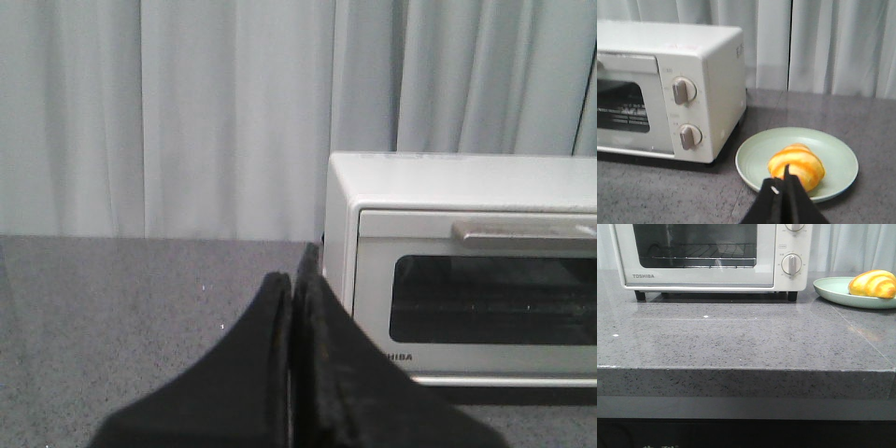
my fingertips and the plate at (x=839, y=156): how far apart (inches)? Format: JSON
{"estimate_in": 15.5}
